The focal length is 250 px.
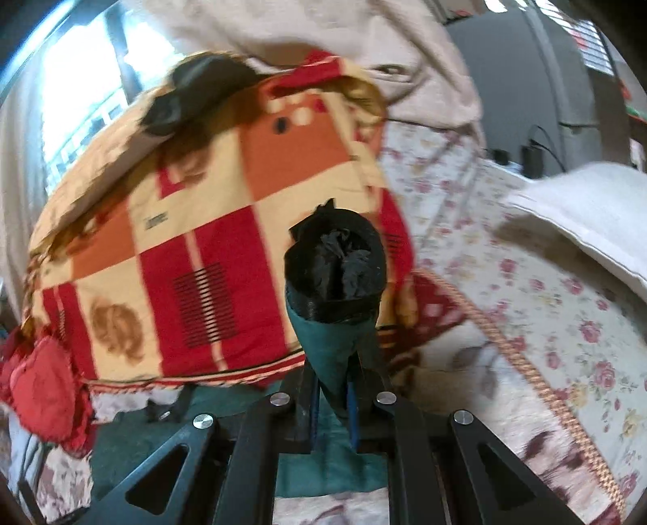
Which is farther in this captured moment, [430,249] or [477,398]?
[430,249]

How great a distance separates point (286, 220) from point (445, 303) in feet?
0.890

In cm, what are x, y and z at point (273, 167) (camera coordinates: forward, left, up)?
(37.7, 8.8, 19.9)

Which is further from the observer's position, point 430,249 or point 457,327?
point 430,249

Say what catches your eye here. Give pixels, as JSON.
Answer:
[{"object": "white pillow", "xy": [599, 210]}]

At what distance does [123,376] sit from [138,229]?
0.334 metres

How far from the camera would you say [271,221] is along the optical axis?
398 millimetres

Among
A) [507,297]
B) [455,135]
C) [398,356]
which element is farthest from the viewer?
[455,135]

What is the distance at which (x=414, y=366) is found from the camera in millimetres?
287

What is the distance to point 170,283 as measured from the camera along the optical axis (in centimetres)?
40.8

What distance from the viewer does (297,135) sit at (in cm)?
36.0

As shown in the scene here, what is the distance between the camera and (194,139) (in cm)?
36.2

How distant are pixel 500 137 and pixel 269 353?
745mm

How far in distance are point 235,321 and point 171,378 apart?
201 millimetres

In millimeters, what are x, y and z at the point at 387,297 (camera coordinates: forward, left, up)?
(351, -88, -16)

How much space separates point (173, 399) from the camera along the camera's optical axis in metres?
0.423

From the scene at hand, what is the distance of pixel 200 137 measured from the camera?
36.2 centimetres

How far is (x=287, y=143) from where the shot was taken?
0.365m
